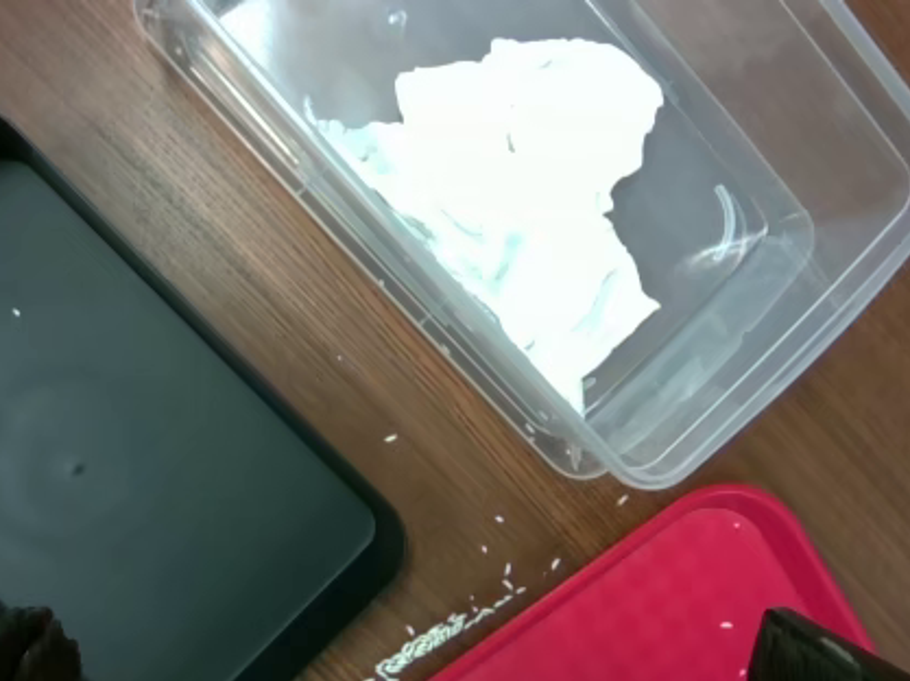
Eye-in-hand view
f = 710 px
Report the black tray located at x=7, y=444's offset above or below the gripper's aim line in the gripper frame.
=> Down by 8.9 cm
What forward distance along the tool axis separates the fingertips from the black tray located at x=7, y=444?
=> About 20.6 cm
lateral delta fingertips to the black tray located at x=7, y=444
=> Left by 18.4 cm
